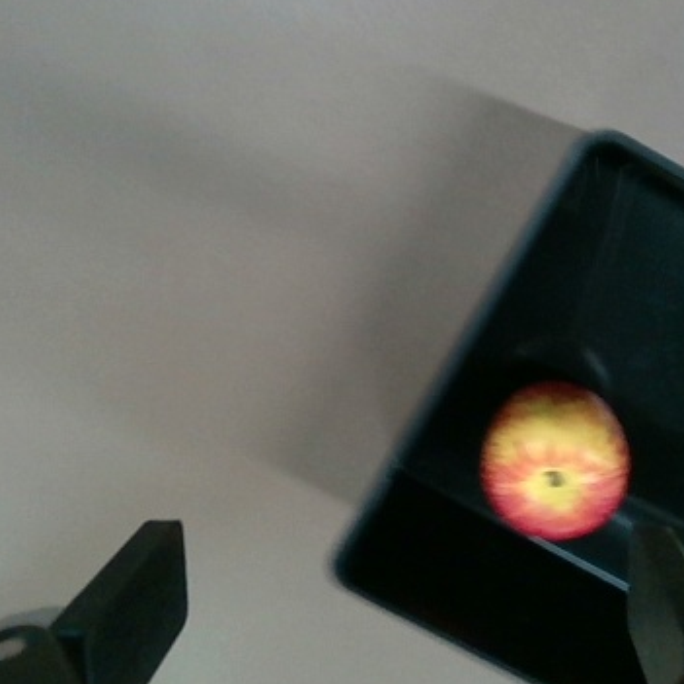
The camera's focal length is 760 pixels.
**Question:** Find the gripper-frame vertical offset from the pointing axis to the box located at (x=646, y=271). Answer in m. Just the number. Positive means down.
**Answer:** -0.046

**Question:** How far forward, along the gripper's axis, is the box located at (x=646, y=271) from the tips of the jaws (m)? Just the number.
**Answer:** 0.235

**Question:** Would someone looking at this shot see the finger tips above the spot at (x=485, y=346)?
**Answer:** no

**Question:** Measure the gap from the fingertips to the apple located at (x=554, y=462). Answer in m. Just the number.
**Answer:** 0.207

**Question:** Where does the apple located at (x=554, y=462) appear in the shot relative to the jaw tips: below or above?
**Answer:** above

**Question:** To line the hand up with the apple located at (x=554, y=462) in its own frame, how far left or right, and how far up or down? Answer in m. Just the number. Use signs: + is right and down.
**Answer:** (0.058, 0.043)

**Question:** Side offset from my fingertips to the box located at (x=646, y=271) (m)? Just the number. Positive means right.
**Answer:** 0.110

